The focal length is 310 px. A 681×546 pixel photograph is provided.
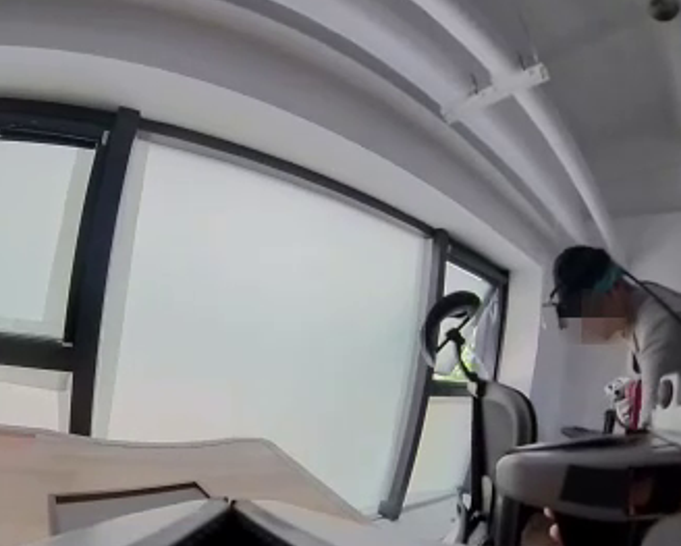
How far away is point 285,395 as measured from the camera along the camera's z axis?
1.305 metres

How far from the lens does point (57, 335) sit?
0.742 m

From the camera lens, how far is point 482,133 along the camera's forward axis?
143.6 cm

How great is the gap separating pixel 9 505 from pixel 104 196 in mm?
947

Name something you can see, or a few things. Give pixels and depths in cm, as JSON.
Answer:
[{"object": "box", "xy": [127, 503], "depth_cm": 23.1}]

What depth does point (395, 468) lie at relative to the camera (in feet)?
5.584

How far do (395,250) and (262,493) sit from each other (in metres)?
1.505

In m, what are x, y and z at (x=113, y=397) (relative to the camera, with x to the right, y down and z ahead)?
(-0.790, 0.428, 0.846)

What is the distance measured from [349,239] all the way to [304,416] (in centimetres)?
88.4

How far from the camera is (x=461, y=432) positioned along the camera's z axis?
2.179 m

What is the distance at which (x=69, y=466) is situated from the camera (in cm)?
35.8

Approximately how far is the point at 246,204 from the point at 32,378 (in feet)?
3.523

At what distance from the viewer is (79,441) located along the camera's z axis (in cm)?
46.8

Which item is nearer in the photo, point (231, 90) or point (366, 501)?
point (231, 90)

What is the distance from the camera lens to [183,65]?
2.749 ft

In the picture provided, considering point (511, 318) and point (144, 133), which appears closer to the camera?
point (144, 133)

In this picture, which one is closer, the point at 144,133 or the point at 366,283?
the point at 144,133

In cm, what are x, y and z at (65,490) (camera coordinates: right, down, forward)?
(-42.2, 34.5, 28.7)
